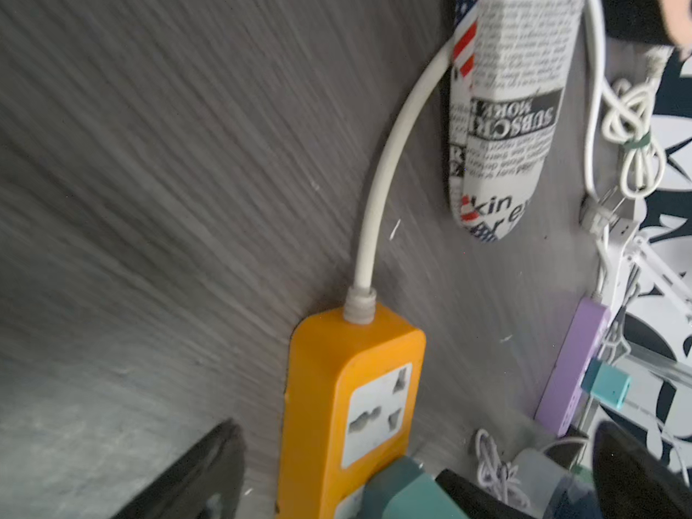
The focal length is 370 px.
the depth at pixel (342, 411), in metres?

0.129 metres

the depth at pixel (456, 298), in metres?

0.219 metres

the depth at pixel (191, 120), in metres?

0.103 metres

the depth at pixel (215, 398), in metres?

0.136 metres

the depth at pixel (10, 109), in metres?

0.084 metres

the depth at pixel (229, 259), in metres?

0.123 metres

